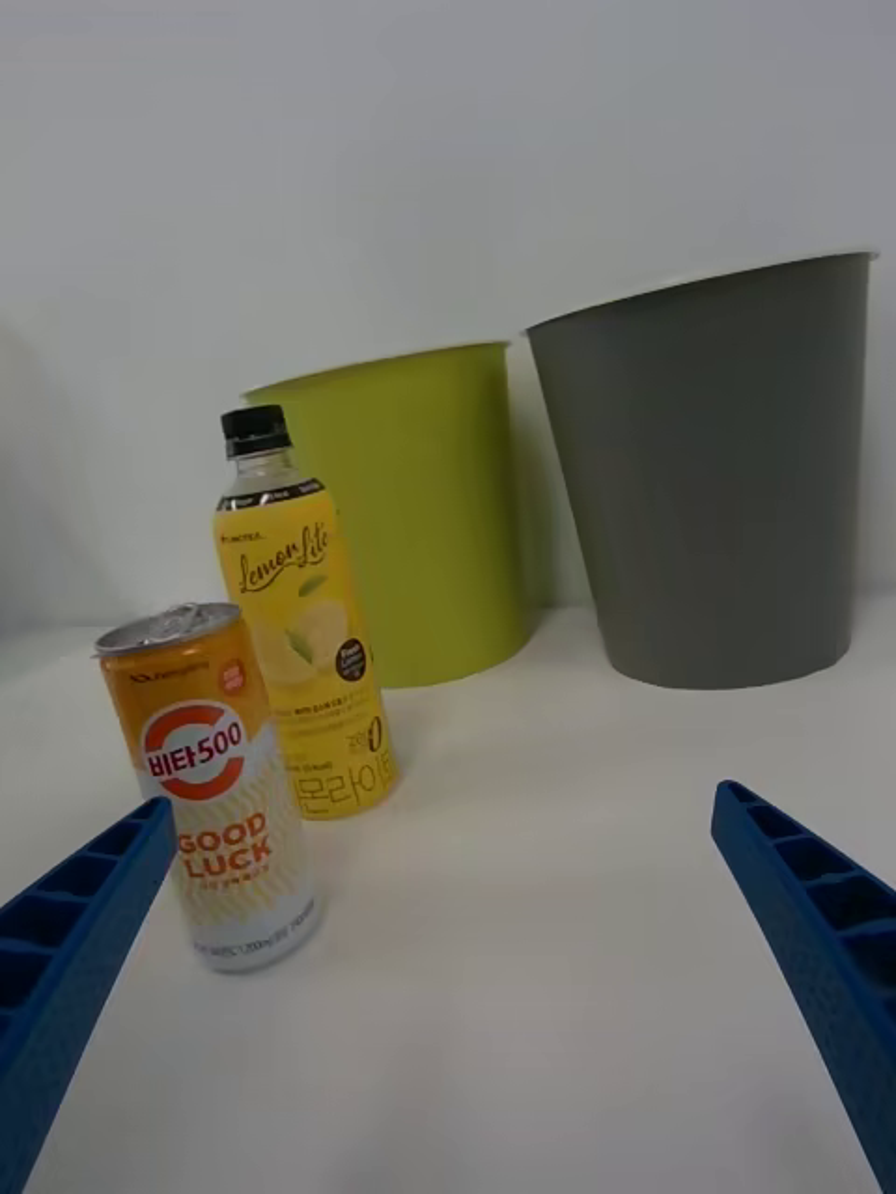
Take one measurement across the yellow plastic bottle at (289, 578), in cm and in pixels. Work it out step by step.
True size ≈ 20.5 cm
Endpoints: (243, 408), (353, 813)
Size in pixels = √((353 - 243)² + (813 - 408)²) = 420 px
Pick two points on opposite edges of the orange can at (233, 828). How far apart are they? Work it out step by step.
True size ≈ 13.6 cm
Endpoints: (162, 613), (277, 958)
Size in pixels = √((277 - 162)² + (958 - 613)²) = 364 px
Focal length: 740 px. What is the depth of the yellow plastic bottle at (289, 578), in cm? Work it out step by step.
Depth = focal length × true size / size in pixels = 740 × 20.5 / 420 = 36.1 cm
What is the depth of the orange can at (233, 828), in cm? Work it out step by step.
Depth = focal length × true size / size in pixels = 740 × 13.6 / 364 = 27.6 cm
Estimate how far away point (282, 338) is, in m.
0.686
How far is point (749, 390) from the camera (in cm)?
37.5
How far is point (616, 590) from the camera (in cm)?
45.6
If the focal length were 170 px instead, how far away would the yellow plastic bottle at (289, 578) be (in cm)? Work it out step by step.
Depth = focal length × true size / size in pixels = 170 × 20.5 / 420 = 8.3 cm
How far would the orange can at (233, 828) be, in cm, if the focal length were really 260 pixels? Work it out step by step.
Depth = focal length × true size / size in pixels = 260 × 13.6 / 364 = 9.7 cm
